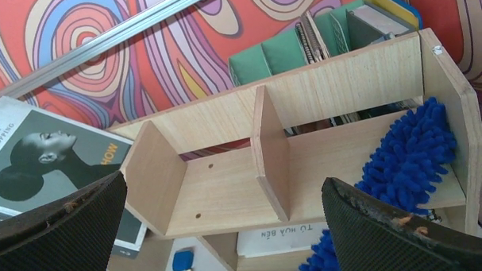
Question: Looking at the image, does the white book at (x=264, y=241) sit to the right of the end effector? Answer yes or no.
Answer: yes

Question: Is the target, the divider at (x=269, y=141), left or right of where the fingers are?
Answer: right

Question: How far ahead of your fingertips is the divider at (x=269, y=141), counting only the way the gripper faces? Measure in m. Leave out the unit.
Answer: 0.159

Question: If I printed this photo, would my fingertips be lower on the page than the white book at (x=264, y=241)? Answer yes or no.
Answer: no

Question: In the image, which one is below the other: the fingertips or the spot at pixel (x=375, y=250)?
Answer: the spot at pixel (x=375, y=250)

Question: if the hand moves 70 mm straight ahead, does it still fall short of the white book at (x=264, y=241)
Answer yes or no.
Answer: yes

